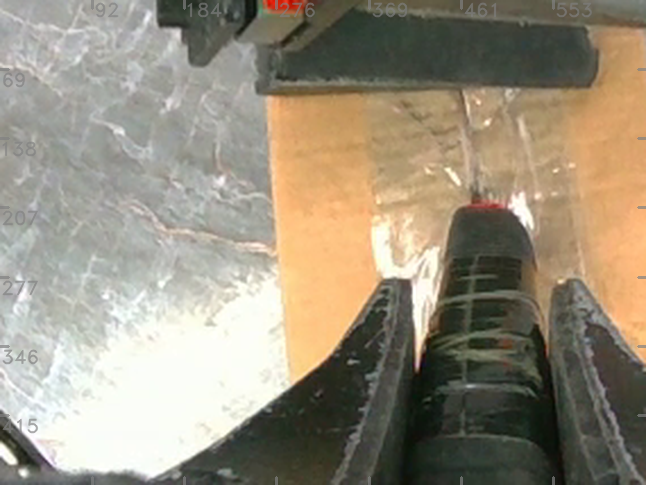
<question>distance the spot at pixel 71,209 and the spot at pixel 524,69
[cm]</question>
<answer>20.5 cm</answer>
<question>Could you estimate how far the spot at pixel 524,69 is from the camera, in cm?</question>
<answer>22.7 cm</answer>
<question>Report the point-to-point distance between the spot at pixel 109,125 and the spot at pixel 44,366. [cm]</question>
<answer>8.9 cm</answer>
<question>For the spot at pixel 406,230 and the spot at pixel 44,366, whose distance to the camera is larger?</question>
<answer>the spot at pixel 44,366</answer>
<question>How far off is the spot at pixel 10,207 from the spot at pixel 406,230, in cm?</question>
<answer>19.9 cm</answer>
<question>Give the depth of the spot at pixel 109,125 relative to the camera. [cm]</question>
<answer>38.0 cm</answer>
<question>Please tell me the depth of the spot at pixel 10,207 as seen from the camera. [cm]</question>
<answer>38.1 cm</answer>
